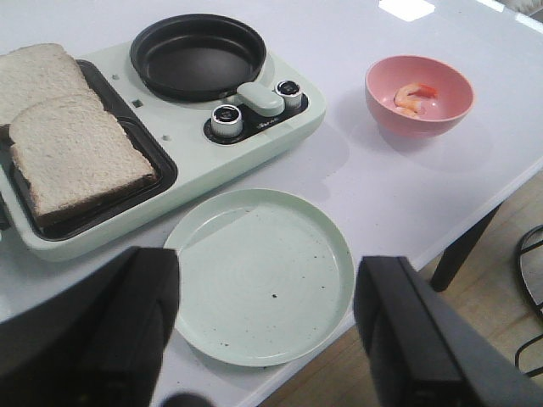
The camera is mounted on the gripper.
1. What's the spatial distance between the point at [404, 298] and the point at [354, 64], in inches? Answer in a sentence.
The estimated distance from the point at [354, 64] to the point at [404, 298] is 23.5 inches.
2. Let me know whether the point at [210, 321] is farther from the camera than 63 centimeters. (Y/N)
N
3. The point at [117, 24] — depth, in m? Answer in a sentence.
From where the picture was taken, the point at [117, 24] is about 0.688 meters away.
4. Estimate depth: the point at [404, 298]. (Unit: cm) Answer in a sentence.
The depth of the point at [404, 298] is 9.2 centimeters.
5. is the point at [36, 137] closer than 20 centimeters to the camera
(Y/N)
N
